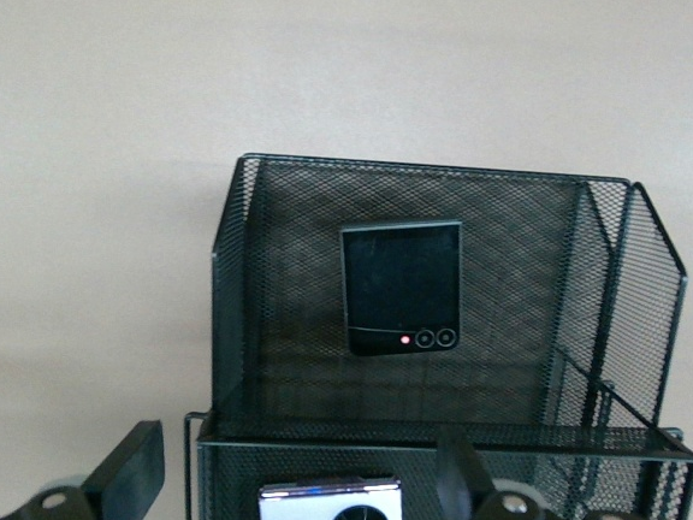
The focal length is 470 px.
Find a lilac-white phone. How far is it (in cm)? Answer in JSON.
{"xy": [332, 518], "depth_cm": 24.2}
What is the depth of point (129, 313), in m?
0.365
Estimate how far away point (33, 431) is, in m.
0.382
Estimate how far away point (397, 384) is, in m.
0.380
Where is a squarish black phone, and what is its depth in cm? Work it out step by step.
Pixel: (404, 287)
Endpoints: (400, 225), (407, 353)
Size in pixels = sqrt((407 - 400)^2 + (353 - 225)^2) = 128 px
Physical size ≈ 8.0 cm
Depth = focal length * physical size / size in pixels = 470 * 8.0 / 128 = 29.4 cm
